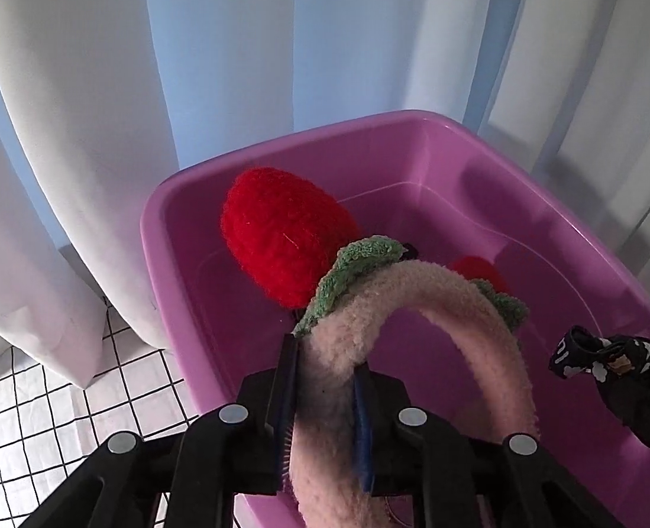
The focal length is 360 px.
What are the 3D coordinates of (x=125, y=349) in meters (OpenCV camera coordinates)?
(-0.189, 0.082, 0.301)

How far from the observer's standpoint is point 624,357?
0.10 metres

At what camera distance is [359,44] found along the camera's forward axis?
0.760ft

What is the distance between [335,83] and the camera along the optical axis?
250mm

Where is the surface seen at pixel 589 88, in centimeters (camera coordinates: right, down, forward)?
(29.4, -19.1, 28.7)

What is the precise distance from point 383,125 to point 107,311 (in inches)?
12.42

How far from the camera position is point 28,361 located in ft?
0.90

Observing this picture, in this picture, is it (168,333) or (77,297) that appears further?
(77,297)

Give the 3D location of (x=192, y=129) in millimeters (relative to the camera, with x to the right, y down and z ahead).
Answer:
(-92, -93, 228)

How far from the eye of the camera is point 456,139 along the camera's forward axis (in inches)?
9.89

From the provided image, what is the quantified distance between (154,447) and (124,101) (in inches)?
6.34

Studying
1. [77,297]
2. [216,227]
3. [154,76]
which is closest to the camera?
[154,76]

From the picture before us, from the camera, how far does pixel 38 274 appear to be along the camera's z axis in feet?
0.70

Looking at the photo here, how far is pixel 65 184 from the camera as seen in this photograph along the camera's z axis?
0.14 meters

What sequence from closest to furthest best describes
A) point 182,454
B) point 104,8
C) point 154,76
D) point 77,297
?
point 182,454 → point 104,8 → point 154,76 → point 77,297

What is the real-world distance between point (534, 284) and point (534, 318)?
29 mm

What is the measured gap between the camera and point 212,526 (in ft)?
0.15

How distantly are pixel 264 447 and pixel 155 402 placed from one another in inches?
10.13

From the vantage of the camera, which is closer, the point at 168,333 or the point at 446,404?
the point at 168,333

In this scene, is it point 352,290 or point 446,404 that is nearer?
point 352,290

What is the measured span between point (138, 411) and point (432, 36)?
1.272 ft

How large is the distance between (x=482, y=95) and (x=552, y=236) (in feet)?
0.58

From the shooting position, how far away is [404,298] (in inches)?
4.60
